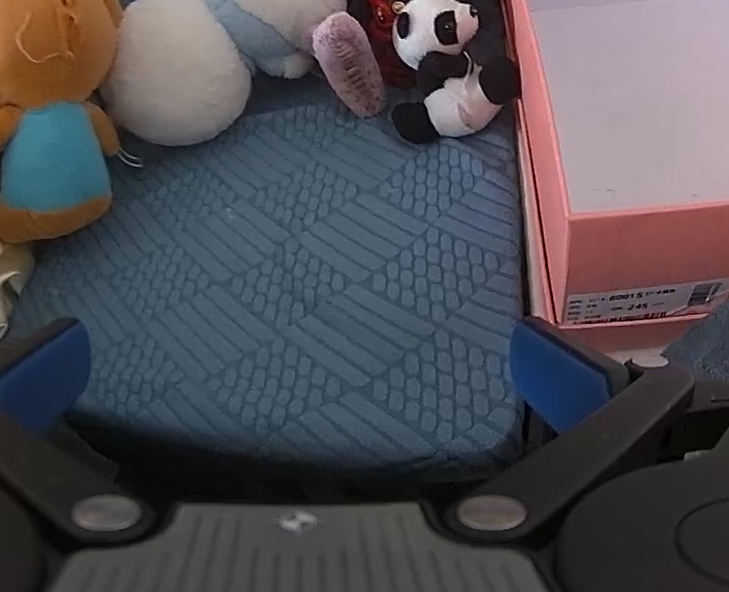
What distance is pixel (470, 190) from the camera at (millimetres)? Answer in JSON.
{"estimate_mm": 423}
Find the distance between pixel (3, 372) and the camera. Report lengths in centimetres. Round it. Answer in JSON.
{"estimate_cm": 9}
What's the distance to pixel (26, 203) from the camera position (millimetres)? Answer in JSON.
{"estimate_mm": 409}
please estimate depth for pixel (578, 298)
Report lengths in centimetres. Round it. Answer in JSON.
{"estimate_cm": 31}
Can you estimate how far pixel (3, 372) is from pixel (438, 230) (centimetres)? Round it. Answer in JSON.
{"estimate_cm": 34}
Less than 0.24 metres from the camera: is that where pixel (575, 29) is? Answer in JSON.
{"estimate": false}
